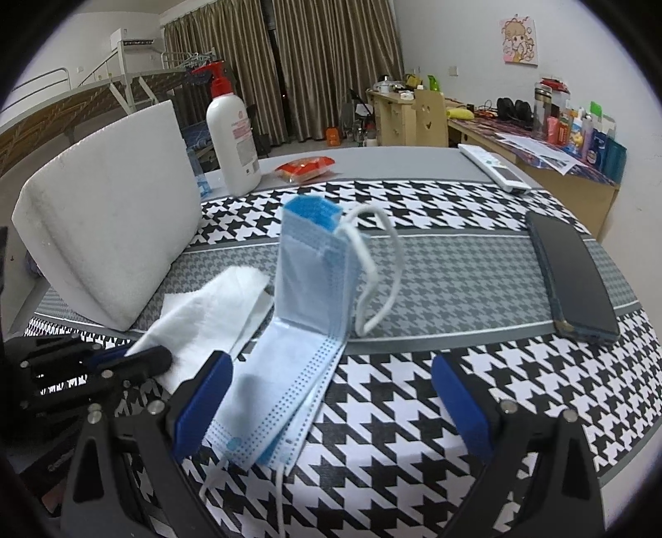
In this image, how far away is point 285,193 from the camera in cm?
30.5

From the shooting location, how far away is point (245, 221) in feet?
0.890

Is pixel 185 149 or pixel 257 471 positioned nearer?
pixel 257 471

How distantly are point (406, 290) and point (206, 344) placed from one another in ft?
0.464

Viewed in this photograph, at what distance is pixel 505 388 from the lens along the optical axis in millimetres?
110

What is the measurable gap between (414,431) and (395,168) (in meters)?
0.336

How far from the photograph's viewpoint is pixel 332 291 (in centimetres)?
12.0

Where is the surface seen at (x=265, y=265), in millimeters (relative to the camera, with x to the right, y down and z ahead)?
(-56, -14, 211)

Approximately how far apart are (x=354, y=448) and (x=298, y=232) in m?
0.104

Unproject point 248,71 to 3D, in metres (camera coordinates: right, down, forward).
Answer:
(-1.164, -2.947, 2.499)

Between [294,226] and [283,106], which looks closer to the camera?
[294,226]

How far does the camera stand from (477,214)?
0.767ft

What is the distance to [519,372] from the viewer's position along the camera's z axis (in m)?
0.115

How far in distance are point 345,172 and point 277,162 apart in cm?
15.5

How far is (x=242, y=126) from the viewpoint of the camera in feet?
0.901

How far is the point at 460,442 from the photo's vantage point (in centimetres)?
9.6

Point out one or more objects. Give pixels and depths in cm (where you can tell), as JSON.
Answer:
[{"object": "remote", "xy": [497, 168], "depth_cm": 28.8}, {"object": "white pump bottle", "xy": [232, 141], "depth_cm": 27.1}, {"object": "houndstooth table", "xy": [497, 373], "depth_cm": 11.9}, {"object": "red snack packet", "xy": [306, 168], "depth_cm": 30.9}, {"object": "dark phone", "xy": [575, 277]}]

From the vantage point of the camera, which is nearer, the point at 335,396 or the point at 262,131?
the point at 335,396
